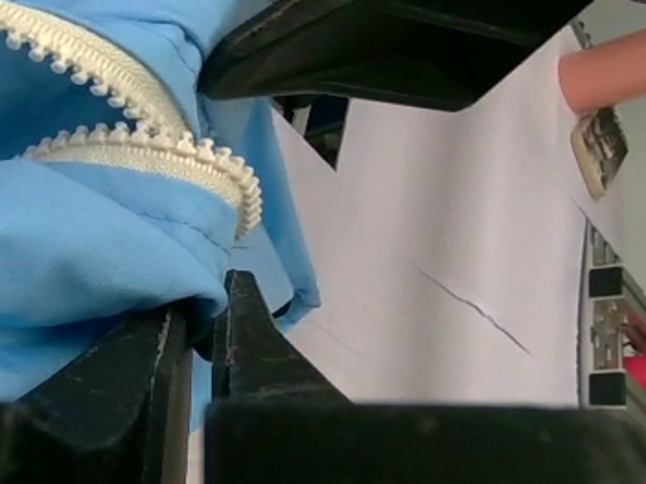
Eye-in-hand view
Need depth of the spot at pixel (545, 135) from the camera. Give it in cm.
71.3 cm from the camera.

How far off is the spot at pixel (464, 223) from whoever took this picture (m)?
0.556 m from the camera.

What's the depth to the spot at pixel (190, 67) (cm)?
I'd say 12.4 cm.

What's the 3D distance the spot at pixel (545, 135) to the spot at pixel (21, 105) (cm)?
64.5 cm or so.

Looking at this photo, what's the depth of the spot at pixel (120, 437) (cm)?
Approximately 6.3 cm.

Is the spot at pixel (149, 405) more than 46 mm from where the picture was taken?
Yes

